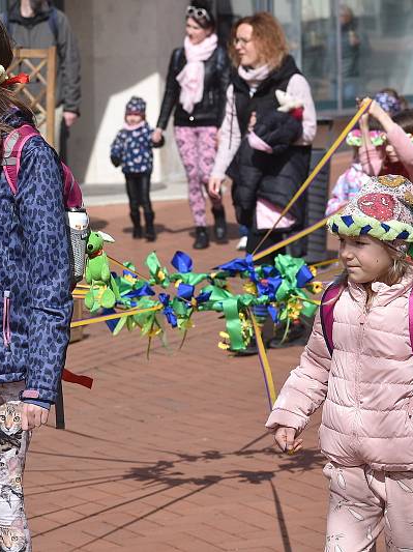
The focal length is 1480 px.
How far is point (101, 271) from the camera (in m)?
5.645
